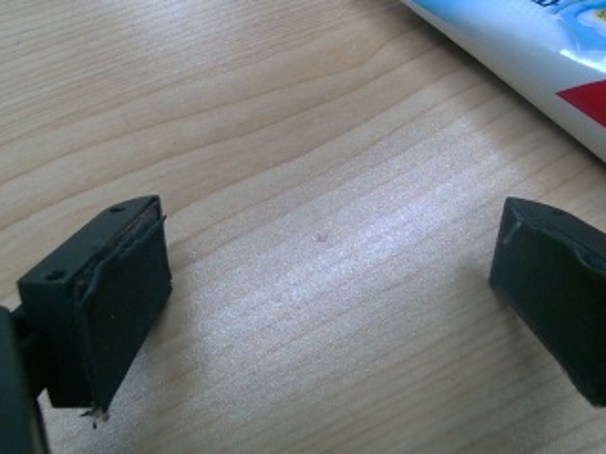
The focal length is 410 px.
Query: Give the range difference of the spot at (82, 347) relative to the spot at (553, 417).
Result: -0.028 m
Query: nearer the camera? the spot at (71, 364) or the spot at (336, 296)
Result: The spot at (71, 364)
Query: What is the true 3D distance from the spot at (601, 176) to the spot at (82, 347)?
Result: 0.138 m
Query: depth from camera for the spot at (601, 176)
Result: 0.119 m
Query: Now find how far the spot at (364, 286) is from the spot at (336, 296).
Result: 0.008 m
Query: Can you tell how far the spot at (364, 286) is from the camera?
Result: 0.104 m
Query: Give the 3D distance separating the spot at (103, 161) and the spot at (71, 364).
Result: 0.070 m
